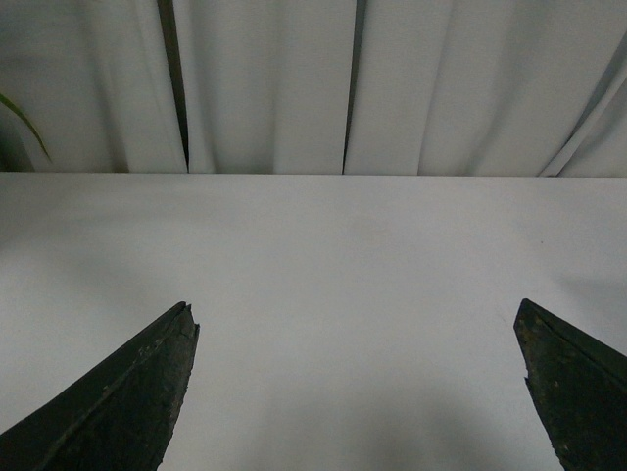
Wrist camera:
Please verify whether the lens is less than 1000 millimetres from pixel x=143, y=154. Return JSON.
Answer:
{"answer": true}
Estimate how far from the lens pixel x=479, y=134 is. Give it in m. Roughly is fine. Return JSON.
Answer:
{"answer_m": 0.53}
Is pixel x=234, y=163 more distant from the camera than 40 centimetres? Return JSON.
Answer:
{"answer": true}
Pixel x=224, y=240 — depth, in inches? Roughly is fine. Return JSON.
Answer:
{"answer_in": 17}
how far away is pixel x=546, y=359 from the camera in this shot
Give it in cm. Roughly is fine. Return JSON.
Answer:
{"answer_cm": 8}
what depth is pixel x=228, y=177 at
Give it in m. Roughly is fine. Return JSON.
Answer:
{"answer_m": 0.55}
